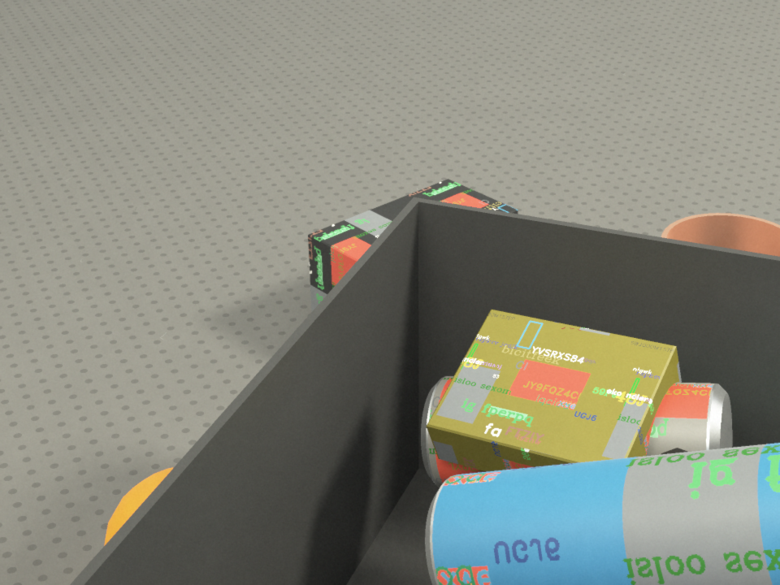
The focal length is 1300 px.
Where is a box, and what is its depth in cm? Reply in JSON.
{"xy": [551, 396], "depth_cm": 56.3}
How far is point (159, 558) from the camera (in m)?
0.458
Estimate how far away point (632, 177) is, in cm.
107.8
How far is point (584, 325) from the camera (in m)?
0.649
